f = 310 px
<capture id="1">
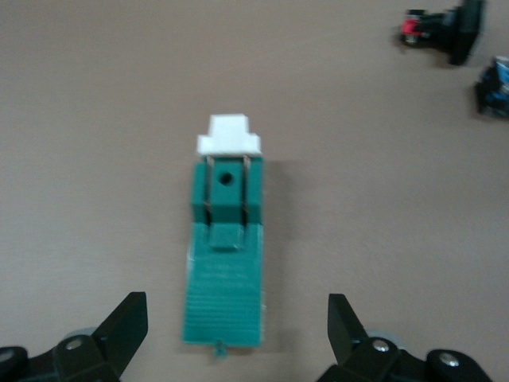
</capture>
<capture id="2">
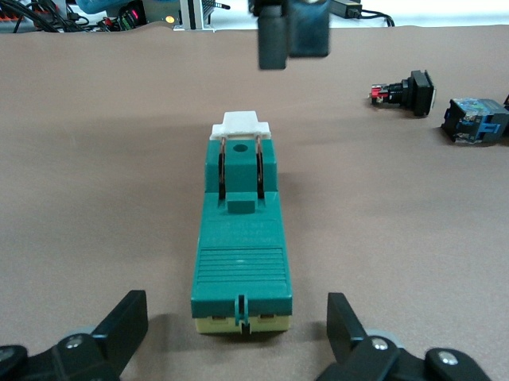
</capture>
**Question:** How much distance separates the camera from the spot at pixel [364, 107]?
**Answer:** Maybe 34.6 cm.

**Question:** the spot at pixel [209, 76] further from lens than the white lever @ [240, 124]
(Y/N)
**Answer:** Y

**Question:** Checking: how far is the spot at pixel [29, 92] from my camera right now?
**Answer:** I'd say 37.7 cm.

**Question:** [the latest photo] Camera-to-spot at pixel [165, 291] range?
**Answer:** I'd say 16.3 cm.

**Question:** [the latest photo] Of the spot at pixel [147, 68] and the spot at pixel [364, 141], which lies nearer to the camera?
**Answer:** the spot at pixel [364, 141]

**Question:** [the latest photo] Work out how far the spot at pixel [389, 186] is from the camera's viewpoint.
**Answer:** That's 23.5 cm.

